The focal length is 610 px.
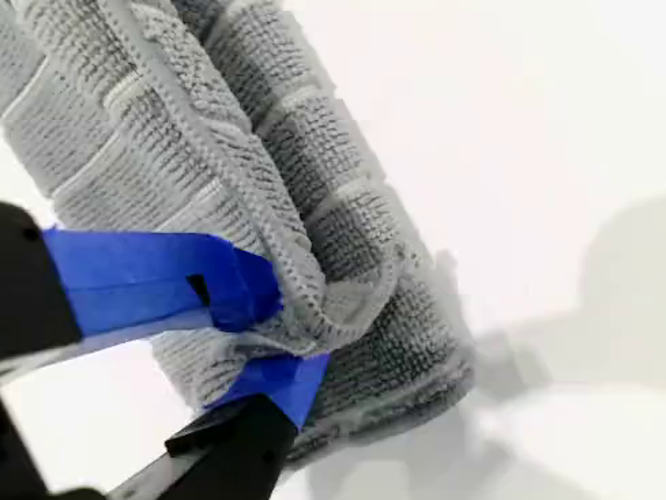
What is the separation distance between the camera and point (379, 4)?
15.1cm

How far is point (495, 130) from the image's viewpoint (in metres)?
0.15

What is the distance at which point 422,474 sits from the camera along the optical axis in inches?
7.06

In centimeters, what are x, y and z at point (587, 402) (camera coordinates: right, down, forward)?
(6.6, 4.0, 15.6)

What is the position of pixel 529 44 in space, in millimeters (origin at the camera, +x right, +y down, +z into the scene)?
(45, -47, 139)

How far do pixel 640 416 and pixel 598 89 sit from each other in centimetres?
8.2

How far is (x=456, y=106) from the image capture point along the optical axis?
0.15 meters

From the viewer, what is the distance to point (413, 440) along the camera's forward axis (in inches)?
7.02

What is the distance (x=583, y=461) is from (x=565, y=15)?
0.368ft

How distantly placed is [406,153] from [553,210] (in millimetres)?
40

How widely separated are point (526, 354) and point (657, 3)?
88 millimetres

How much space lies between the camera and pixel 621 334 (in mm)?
149

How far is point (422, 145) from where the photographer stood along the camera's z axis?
0.513 ft

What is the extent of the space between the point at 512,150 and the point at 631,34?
35mm

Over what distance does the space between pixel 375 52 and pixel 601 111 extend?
0.06 metres

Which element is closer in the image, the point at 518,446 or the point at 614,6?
the point at 614,6

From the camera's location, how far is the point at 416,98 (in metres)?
0.15

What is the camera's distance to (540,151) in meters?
0.14

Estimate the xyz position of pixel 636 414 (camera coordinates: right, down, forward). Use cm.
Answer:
(7.7, 4.2, 15.2)
